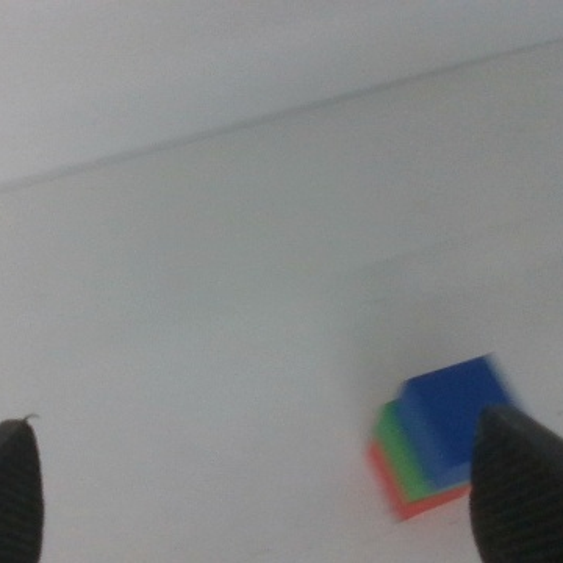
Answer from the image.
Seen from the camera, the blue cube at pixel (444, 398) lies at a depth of 42 centimetres.
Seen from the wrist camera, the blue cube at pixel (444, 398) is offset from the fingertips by 12 centimetres right.
